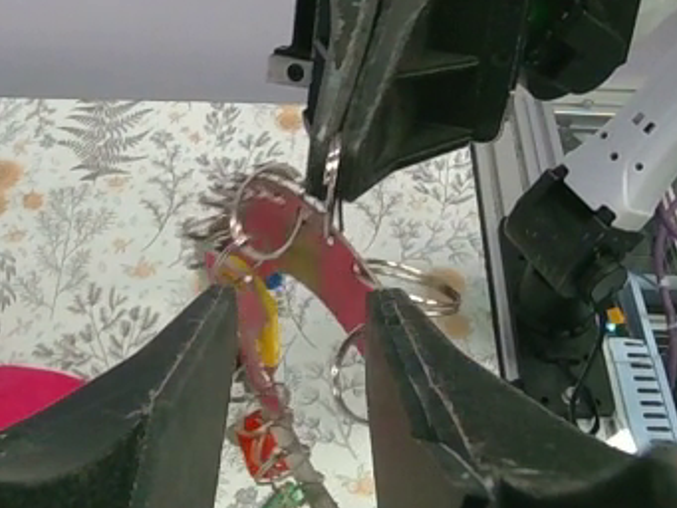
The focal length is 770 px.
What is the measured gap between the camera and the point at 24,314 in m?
0.660

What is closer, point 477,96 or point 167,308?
point 477,96

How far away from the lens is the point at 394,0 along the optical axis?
0.183 metres

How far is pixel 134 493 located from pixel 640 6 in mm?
344

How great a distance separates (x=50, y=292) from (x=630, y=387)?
49.6 centimetres

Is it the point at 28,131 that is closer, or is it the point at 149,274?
the point at 149,274

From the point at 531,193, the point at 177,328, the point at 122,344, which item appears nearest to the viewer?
the point at 177,328

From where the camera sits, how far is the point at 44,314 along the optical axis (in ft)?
2.166

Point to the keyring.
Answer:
[314, 280]

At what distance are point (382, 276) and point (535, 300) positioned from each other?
136 millimetres

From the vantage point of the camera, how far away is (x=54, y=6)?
0.797 metres

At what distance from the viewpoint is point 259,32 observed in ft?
2.696

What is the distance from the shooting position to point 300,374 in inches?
24.92

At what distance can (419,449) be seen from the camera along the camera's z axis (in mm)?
86

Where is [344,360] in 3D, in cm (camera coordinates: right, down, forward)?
(0.4, 8.6, 63.6)

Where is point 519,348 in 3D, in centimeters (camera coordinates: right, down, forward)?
(14.8, 7.7, 64.4)

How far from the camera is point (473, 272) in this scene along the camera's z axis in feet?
2.300

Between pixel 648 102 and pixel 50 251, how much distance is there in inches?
20.44
